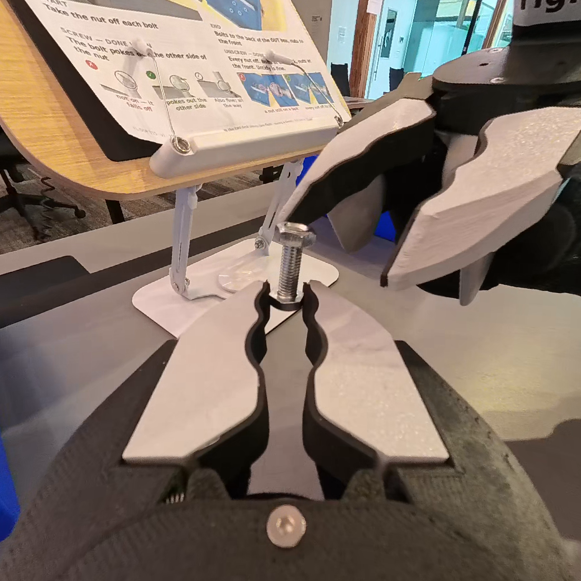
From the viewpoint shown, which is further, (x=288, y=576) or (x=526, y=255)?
(x=526, y=255)

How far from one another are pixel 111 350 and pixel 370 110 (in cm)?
29.1

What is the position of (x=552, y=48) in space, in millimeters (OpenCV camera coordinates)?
(111, -102, 141)

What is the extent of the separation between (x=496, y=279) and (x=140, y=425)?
175 millimetres

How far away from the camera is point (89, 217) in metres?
2.425

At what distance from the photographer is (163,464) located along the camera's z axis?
0.059m

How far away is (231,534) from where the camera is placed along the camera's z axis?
0.045 m

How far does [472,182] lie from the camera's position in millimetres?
95

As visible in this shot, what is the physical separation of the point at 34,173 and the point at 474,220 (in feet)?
14.171

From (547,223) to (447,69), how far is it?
8.7cm

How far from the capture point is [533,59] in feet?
0.453

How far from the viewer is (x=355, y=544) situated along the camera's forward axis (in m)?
0.044

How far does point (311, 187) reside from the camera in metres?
0.121

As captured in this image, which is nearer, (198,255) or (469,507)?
(469,507)

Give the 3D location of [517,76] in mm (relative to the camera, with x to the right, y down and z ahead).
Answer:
(90, -84, 130)

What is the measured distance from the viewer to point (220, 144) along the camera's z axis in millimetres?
223

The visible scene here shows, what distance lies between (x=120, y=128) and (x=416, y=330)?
12.37 inches

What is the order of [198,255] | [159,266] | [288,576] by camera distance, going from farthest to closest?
[198,255] → [159,266] → [288,576]

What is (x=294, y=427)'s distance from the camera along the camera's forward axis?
0.768 ft

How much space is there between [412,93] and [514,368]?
268mm

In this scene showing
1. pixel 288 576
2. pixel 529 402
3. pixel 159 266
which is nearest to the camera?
pixel 288 576

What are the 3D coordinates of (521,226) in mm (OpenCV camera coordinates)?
(68, -19, 94)
